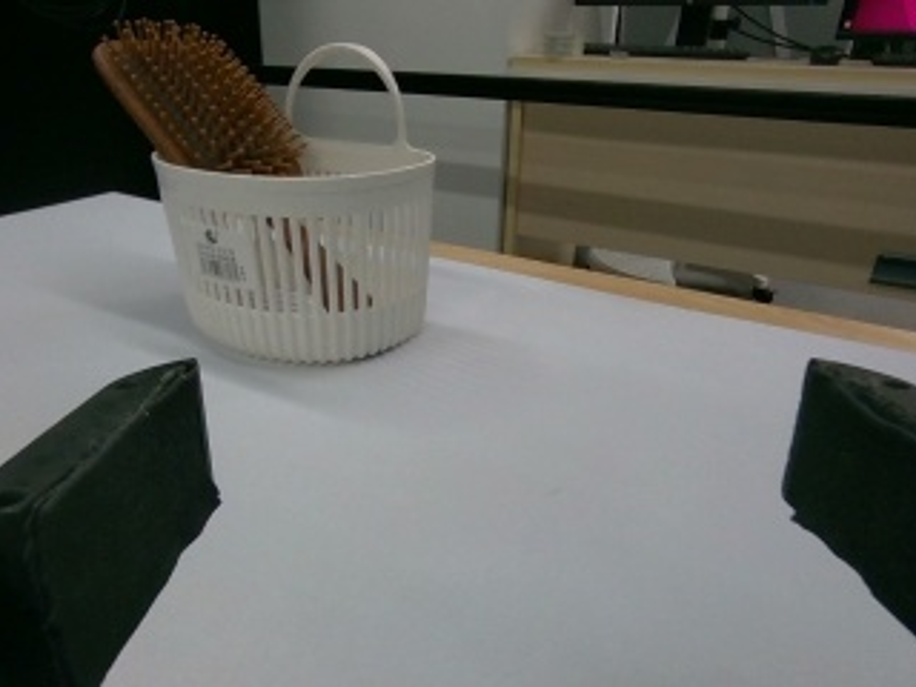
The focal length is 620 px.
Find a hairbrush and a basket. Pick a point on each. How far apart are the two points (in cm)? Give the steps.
Hairbrush: pixel (207, 115), depth ≈ 35.0 cm
Basket: pixel (299, 247), depth ≈ 29.9 cm
Difference in the image plane ≈ 10.4 cm
Depth difference = 35.0 − 29.9 = 5.1 cm
Distance = √(difference in the image plane² + depth difference²) = √(10.4² + 5.1²) = 11.6 cm
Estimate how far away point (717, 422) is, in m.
0.291
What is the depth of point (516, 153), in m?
1.512
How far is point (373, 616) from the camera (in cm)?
19.0
